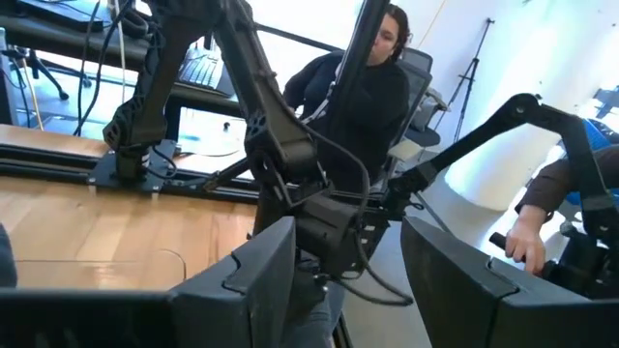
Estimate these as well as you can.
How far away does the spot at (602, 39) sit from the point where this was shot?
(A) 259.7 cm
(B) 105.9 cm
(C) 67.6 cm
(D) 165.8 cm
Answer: A
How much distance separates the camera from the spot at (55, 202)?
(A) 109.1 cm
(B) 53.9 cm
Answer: B
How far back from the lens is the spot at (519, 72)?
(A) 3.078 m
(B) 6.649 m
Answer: A
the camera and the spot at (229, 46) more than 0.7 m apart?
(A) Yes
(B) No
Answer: B
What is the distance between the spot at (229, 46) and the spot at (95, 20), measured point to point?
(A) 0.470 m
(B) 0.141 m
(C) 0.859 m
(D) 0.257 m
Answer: C
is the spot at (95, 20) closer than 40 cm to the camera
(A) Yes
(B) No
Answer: B
